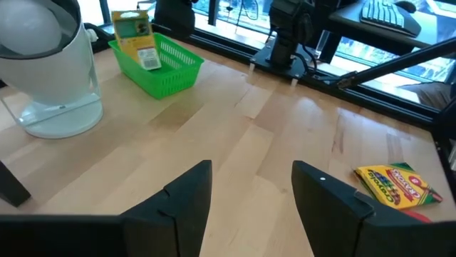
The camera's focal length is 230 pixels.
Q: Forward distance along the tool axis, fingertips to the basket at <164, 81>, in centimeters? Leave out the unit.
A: 29.9
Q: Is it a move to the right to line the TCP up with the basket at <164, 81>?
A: nope
